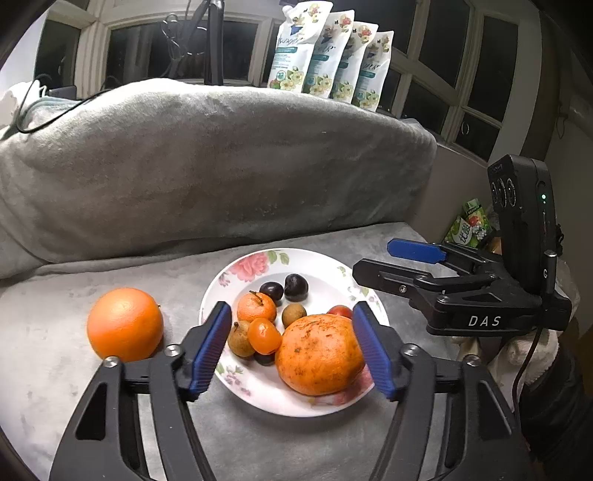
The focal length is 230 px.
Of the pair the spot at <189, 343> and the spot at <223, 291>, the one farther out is the spot at <223, 291>.
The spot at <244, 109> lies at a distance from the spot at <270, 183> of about 9.5 cm.
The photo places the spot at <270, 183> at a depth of 26.3 cm.
